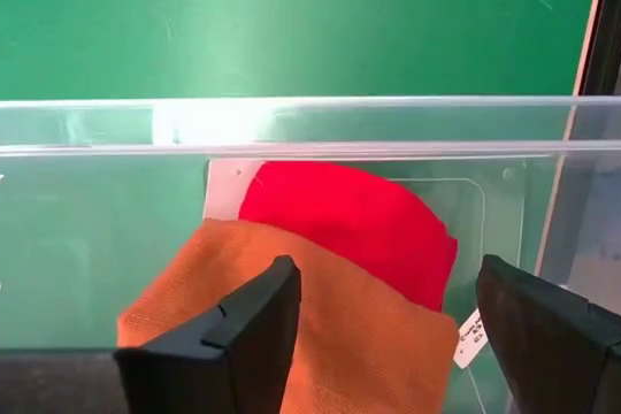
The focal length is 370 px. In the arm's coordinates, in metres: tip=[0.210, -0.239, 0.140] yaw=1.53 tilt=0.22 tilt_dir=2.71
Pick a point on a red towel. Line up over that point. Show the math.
Red towel: pixel (355, 224)
Spot straight below the gripper: (357, 222)
Error right in the image ≈ -0.001 m
Error up in the image ≈ -0.002 m
Image right, in the arm's axes = (cos(yaw), sin(yaw)) = (cos(1.53), sin(1.53)) = (0.041, 0.999)
Image up, in the arm's axes = (-sin(yaw), cos(yaw)) = (-0.999, 0.041)
Move = error right × image right + error up × image up = -0.001 × (0.041, 0.999) + (-0.002) × (-0.999, 0.041) = (0.002, -0.001) m
New position = tip + move = (0.210, -0.239) + (0.002, -0.001) = (0.212, -0.240) m
Length of the move = √(0.002² + (-0.001)²) = 0.002 m
Already lined up (within 0.02 m)? 0.002 < 0.02, so yes
